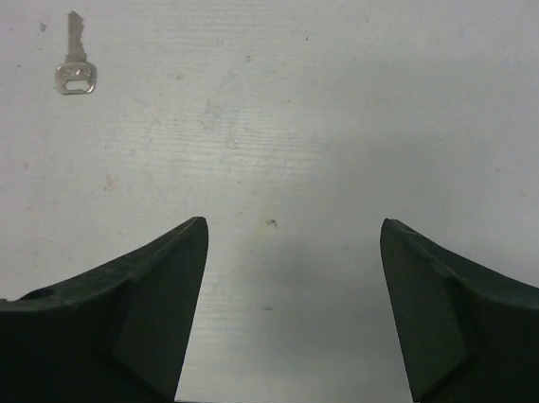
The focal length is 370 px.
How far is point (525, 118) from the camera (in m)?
0.221
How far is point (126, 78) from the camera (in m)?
0.229
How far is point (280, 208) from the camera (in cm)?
22.0
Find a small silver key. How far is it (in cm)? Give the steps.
Position in the image: (79, 73)
Endpoints: (75, 12), (75, 93)
Apparent span = 93 - 12 = 81 px
Real span ≈ 5.2 cm
Depth = focal length * real span / apparent span = 370 * 5.2 / 81 = 23.8 cm
